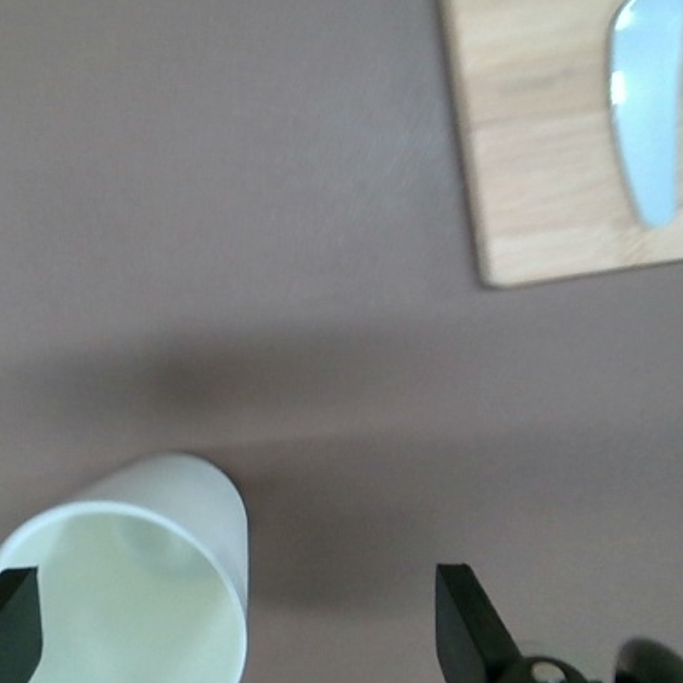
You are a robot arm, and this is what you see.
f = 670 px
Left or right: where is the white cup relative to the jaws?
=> Left
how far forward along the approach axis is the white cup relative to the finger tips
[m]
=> About 0.092 meters
